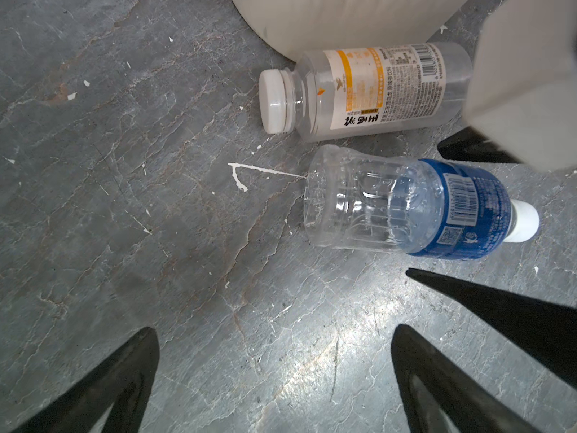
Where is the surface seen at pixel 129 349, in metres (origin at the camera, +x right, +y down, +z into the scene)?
(-0.053, 0.041, 0.079)

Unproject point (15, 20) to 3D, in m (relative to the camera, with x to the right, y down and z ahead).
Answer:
(-0.211, -0.141, 0.168)

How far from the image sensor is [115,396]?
0.072m

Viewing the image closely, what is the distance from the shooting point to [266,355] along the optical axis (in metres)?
0.178

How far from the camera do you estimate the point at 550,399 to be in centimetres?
21.8

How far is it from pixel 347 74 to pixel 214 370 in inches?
8.05

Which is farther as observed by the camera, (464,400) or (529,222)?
(529,222)

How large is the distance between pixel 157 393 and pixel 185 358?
0.083 feet

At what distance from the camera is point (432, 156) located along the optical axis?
0.739 feet

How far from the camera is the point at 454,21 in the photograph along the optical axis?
253 millimetres

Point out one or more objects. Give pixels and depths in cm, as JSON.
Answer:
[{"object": "yellow-label bottle", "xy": [369, 89], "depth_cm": 15.6}]

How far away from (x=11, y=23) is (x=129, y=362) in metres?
0.259

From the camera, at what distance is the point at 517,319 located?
0.096m

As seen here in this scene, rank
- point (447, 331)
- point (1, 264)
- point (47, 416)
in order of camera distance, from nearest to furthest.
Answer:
point (47, 416)
point (1, 264)
point (447, 331)

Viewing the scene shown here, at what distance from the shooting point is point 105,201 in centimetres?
16.8

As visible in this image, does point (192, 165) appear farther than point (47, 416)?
Yes

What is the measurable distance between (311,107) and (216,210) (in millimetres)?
97

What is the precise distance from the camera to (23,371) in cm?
14.8
